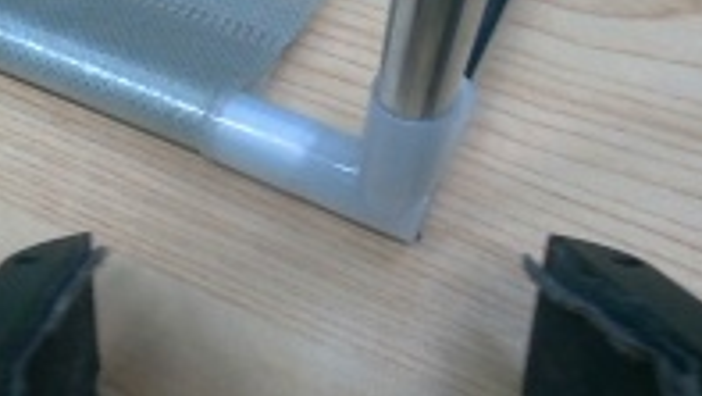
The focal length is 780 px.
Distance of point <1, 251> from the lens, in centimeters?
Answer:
11.3 centimeters
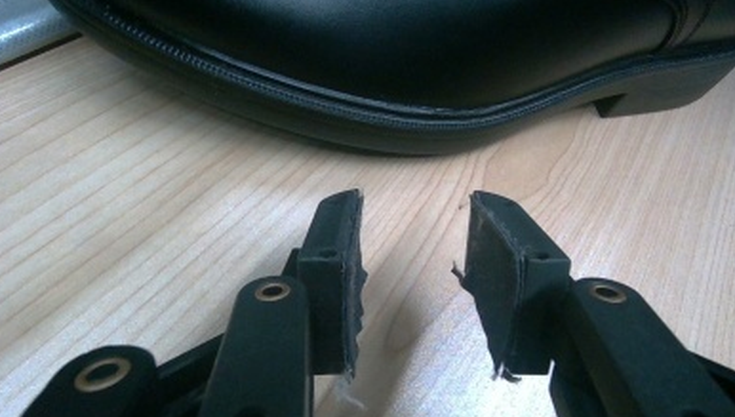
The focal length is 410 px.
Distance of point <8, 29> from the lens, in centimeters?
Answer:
13.8 centimeters
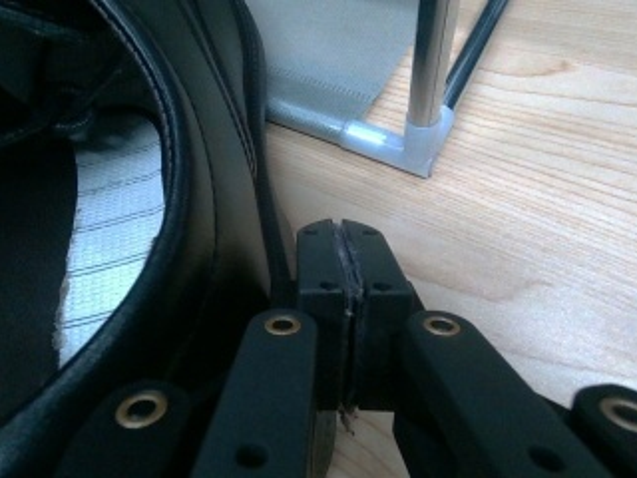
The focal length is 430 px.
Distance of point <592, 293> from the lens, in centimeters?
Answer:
14.2 centimeters
